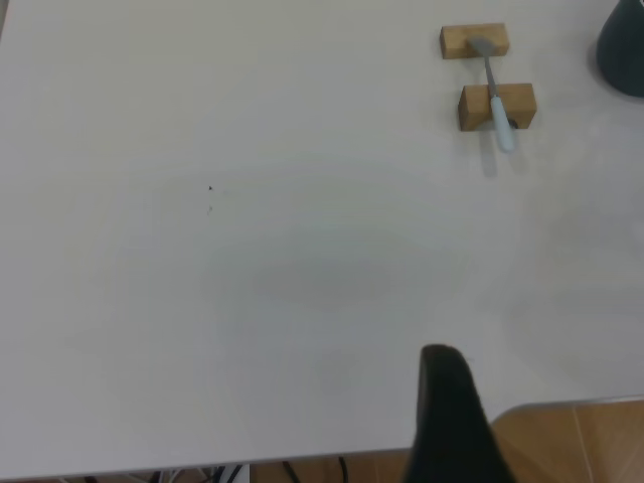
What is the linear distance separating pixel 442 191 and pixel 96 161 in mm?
314

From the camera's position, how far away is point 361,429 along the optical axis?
0.45 metres

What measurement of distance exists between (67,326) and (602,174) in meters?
0.47

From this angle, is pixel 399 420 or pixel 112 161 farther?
pixel 112 161

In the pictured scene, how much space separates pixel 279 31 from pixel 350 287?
0.29 m

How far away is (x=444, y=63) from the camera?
1.973 feet

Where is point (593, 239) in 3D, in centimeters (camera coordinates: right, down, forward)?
(21.7, -0.7, 51.1)

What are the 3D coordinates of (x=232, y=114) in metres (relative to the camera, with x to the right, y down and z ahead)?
(-0.091, -0.128, 0.585)

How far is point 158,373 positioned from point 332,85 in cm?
31.2

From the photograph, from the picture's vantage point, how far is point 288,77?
60.2 centimetres

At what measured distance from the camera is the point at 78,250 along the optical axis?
1.730ft

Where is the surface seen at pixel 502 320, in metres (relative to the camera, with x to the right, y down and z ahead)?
(0.136, 0.056, 0.484)

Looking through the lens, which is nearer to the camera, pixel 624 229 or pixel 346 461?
pixel 624 229

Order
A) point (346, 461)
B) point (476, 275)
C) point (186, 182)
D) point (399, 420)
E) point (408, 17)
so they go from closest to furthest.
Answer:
point (399, 420)
point (476, 275)
point (186, 182)
point (408, 17)
point (346, 461)

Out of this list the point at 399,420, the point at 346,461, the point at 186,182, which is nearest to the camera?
the point at 399,420

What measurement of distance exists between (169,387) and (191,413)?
27 millimetres

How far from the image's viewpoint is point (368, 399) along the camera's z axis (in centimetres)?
46.1

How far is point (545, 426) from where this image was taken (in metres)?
1.18

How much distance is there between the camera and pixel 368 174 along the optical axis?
0.55m

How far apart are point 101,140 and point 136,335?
7.83 inches

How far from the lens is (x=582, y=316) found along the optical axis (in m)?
0.48

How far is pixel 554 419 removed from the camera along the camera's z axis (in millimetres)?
1181

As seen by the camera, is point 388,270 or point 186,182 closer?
point 388,270
